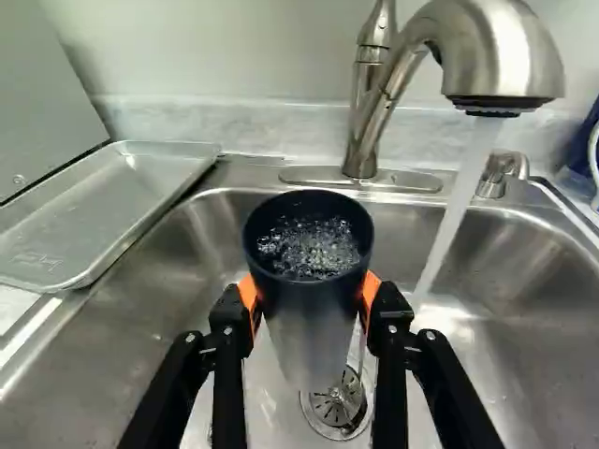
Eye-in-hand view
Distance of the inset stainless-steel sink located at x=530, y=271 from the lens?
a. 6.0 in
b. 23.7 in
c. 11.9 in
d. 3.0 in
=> c
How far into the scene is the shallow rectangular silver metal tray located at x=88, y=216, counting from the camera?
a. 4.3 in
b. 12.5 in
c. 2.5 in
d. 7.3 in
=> b
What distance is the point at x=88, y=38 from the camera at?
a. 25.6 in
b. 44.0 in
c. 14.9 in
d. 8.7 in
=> c
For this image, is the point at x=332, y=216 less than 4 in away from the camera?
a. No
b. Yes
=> a
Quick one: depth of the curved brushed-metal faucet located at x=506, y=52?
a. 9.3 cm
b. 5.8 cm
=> a
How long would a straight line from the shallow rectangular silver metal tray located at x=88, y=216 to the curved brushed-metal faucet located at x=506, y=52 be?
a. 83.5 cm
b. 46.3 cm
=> b
